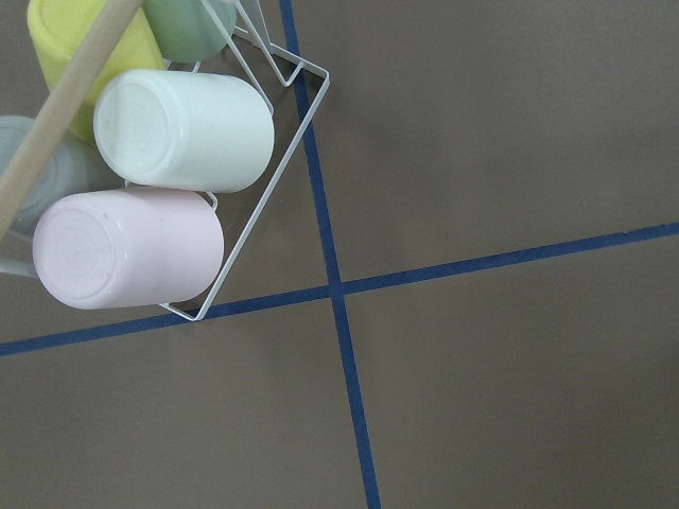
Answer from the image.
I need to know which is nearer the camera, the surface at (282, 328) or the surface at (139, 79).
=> the surface at (139, 79)
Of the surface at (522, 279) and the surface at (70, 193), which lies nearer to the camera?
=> the surface at (70, 193)
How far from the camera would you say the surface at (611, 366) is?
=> ~0.38 metres
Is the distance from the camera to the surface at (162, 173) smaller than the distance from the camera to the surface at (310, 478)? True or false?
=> true
